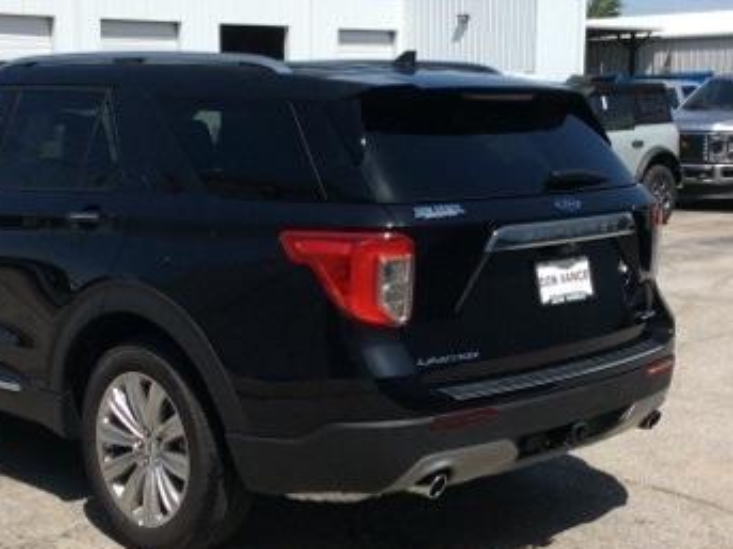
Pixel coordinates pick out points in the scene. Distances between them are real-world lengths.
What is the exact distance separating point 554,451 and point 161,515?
1.41 meters

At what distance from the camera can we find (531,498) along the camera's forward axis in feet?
17.7

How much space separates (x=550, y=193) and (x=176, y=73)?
1.44 metres

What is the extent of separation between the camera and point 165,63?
4.90 metres

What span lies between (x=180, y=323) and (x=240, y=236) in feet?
1.25

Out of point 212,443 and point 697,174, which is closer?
point 212,443

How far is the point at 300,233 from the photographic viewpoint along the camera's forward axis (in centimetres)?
407

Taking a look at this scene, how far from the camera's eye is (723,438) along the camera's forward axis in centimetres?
634

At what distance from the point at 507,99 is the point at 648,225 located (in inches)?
31.8

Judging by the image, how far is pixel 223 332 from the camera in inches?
167

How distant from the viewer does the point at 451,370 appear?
4152mm

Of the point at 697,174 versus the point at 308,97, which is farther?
the point at 697,174

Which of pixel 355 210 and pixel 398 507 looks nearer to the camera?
pixel 355 210

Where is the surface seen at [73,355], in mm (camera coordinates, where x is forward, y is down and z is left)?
(4867, 310, 1118)

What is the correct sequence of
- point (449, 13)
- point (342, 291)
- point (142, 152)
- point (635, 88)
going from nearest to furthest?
point (342, 291)
point (142, 152)
point (635, 88)
point (449, 13)

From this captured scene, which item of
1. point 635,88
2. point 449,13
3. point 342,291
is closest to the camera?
point 342,291

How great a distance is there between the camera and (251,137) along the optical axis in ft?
14.4

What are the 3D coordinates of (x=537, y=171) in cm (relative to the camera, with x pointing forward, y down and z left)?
(461, -36, -60)

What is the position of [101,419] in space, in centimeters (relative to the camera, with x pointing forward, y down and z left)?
(476, 54, 99)

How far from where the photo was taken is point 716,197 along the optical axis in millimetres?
17925

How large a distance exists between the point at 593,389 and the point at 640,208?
0.80 meters

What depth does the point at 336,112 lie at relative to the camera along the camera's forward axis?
13.9 ft

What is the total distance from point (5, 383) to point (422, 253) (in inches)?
80.8
